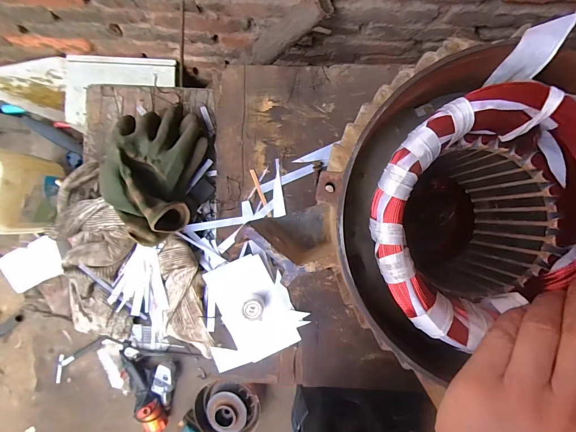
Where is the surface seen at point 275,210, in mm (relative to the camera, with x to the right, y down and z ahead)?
(-19, -9, 489)

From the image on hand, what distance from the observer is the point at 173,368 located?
1.342 metres

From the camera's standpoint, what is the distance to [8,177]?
969 mm

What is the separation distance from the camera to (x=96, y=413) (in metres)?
1.455

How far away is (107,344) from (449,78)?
1630 millimetres

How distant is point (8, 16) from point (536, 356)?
42.39 inches

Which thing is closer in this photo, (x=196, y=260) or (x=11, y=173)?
(x=196, y=260)

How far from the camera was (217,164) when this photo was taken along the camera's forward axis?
0.485m

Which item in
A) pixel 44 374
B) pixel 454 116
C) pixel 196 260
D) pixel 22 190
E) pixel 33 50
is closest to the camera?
pixel 454 116

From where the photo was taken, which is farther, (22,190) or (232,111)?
(22,190)

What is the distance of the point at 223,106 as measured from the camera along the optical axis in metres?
0.485

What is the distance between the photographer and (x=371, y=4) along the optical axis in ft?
2.104

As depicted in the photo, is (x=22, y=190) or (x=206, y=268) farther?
(x=22, y=190)

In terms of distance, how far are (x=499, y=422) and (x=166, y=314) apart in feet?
1.456

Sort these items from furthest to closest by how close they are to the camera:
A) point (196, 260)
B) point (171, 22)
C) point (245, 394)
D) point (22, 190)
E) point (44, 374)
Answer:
point (44, 374), point (245, 394), point (22, 190), point (171, 22), point (196, 260)

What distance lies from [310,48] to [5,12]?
2.261 ft

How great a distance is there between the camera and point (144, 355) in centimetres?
137.4

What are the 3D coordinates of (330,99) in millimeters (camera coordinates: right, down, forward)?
(64, -175, 485)

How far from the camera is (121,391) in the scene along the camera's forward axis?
4.633ft

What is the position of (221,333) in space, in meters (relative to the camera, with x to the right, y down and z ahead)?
(-0.102, 0.181, 0.496)

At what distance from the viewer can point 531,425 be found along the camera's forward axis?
0.159 m

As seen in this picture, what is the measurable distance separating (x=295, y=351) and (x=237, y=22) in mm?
697

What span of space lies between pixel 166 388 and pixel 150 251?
112.5 centimetres
